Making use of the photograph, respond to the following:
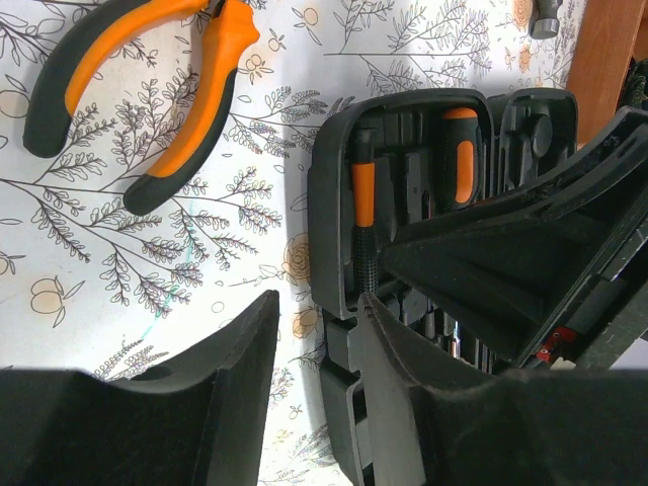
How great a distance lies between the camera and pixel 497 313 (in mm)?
179

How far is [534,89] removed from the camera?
0.285 m

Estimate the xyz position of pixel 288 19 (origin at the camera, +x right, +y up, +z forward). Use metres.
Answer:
(-0.019, 0.109, 0.187)

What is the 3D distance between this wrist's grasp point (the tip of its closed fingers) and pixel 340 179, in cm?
6.0

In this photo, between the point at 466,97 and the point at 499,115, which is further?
the point at 499,115

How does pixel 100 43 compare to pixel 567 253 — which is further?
pixel 567 253

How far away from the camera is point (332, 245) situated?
0.631 feet

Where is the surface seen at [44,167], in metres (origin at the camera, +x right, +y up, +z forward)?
(-0.099, 0.028, 0.136)

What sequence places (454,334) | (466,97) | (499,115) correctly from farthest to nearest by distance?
(454,334), (499,115), (466,97)

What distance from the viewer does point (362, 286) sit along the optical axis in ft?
0.694

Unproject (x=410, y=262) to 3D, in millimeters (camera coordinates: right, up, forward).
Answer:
(41, -7, 194)

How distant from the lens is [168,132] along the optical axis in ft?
0.528

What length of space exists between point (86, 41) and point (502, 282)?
0.180m

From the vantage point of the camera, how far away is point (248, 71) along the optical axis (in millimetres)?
178

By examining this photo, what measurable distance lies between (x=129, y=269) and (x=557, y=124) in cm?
37.0

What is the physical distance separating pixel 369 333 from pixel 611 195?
102 mm

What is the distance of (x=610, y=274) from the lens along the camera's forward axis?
138 millimetres

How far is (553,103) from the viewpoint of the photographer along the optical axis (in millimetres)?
341

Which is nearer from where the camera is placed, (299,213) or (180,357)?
(180,357)

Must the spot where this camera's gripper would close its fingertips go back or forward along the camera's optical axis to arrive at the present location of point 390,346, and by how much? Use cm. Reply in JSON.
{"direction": "back", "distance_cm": 5.9}

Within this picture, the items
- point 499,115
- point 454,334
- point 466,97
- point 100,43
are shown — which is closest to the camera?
point 100,43

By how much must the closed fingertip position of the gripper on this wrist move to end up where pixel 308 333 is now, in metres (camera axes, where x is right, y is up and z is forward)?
(-0.007, -0.031, 0.081)

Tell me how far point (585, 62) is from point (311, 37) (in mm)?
335

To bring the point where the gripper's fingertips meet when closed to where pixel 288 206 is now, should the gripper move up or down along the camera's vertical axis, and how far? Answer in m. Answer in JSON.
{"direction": "up", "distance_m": 0.041}

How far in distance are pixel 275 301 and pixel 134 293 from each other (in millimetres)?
68

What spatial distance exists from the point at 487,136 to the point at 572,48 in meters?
0.233

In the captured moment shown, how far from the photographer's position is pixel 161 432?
2.03 inches
